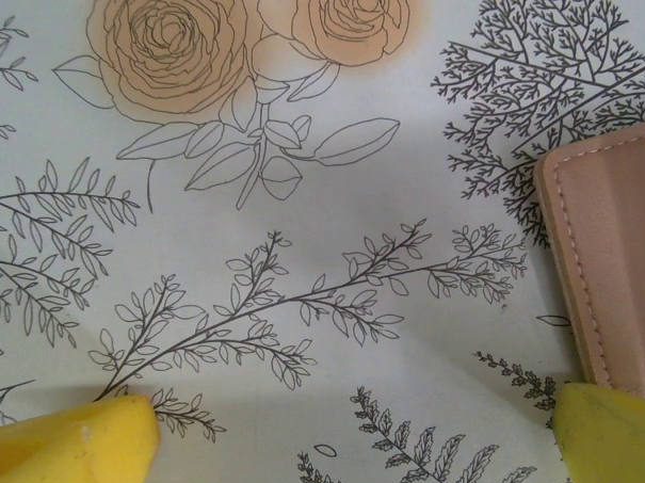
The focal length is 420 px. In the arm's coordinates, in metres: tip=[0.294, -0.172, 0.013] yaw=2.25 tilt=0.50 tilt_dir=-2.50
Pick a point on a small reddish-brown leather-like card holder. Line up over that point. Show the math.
Small reddish-brown leather-like card holder: at (610, 196)
Where the gripper would land: (352, 408)
Gap right in the image ≈ 0.057 m
Gap up in the image ≈ 0.047 m
Image right, in the arm's axes = (cos(yaw), sin(yaw)) = (cos(2.25), sin(2.25)) = (-0.628, 0.778)
Image up, in the arm's axes = (-sin(yaw), cos(yaw)) = (-0.778, -0.628)
Move = gap right * image right + gap up * image up = 0.057 * (-0.628, 0.778) + 0.047 * (-0.778, -0.628) = (-0.072, 0.015) m
Goal = tip + move = (0.294, -0.172) + (-0.072, 0.015) = (0.222, -0.157) m
Length of the move = sqrt((-0.072)^2 + 0.015^2) = 0.074 m
Already lined up (within 0.02 m)? 0.074 >= 0.02, so no
